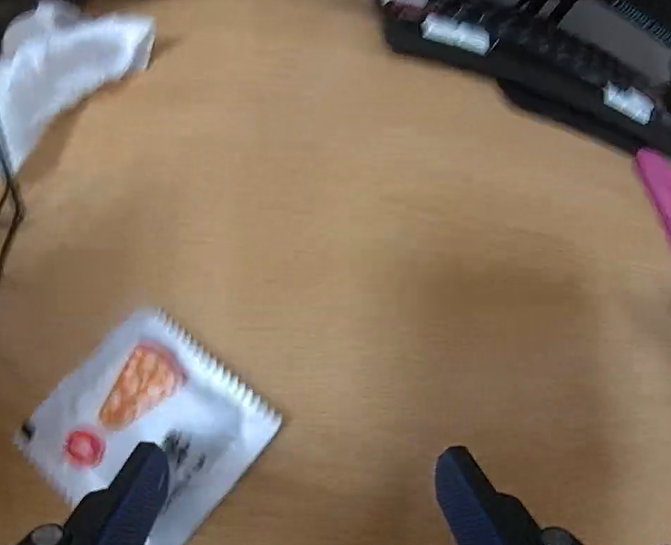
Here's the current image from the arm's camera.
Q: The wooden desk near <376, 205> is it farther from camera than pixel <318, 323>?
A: yes
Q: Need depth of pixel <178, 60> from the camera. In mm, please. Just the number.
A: 220
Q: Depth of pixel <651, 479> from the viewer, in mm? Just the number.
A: 143
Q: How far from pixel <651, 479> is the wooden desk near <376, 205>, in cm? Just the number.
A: 18.1
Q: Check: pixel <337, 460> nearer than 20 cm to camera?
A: yes
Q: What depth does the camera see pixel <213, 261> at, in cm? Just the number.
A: 15.3
